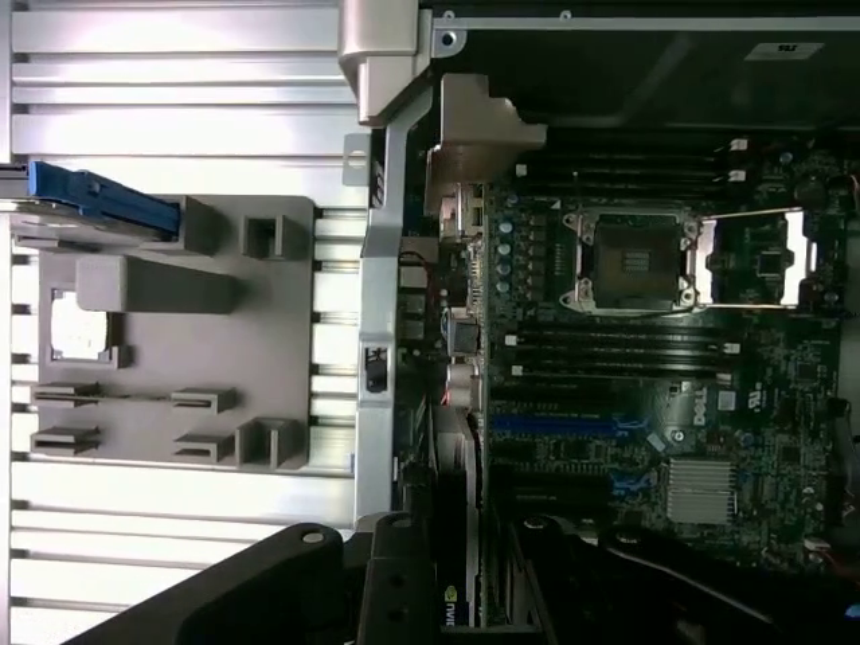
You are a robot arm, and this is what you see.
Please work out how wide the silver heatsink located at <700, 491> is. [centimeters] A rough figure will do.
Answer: 4 centimeters
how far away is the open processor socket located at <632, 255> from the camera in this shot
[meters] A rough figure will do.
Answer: 0.37 meters
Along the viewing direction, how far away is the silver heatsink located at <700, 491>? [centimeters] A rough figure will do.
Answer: 36 centimeters
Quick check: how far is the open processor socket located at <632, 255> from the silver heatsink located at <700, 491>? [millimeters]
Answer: 170 millimeters
